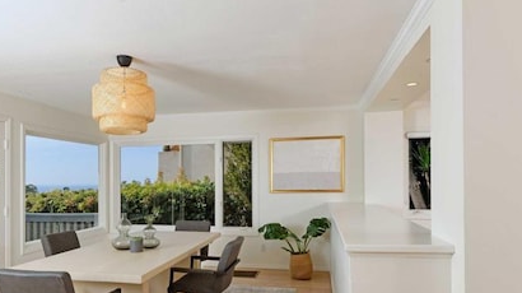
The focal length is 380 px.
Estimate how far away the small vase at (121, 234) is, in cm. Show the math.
Endpoints: (123, 213), (120, 250)
Actual span ≈ 32.0 cm
Span in pixels = √((123 - 120)² + (250 - 213)²) = 37 px
Distance = focal length × actual span / span in pixels = 380 × 32.0 / 37 = 328.6 cm
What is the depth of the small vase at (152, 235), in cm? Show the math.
Endpoints: (149, 222), (149, 248)
Actual span ≈ 22.8 cm
Span in pixels = 248 - 222 = 26 px
Distance = focal length × actual span / span in pixels = 380 × 22.8 / 26 = 333.2 cm
